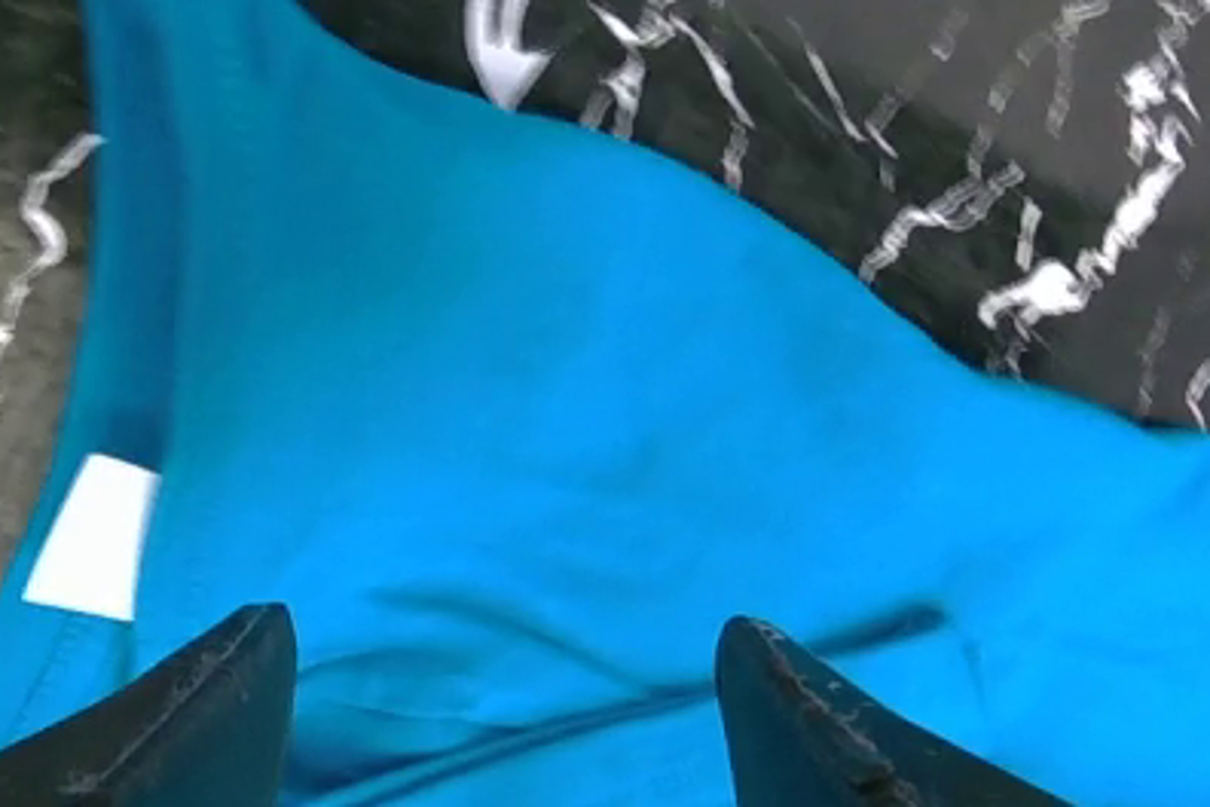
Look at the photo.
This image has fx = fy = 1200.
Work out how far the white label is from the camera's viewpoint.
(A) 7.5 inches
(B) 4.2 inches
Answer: A
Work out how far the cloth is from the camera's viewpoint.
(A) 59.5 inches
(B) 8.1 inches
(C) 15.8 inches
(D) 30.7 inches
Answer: B
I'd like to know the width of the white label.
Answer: 0.5 inches.
